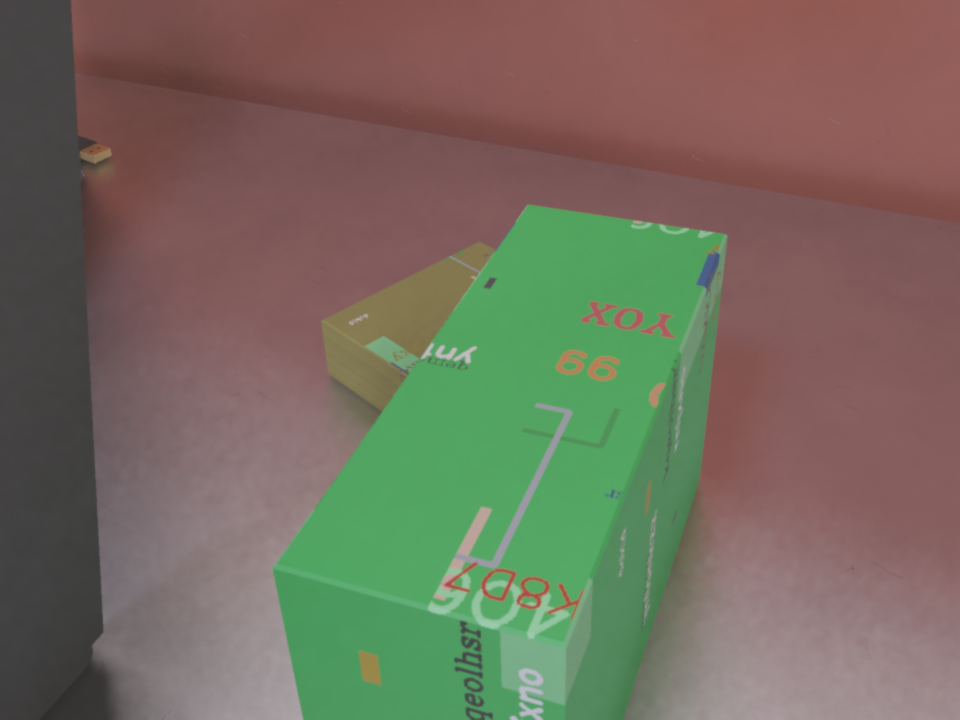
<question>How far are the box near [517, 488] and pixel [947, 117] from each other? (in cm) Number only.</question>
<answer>37.7</answer>
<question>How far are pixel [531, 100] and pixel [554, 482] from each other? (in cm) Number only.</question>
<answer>40.3</answer>
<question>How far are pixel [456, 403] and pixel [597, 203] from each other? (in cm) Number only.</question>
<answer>30.9</answer>
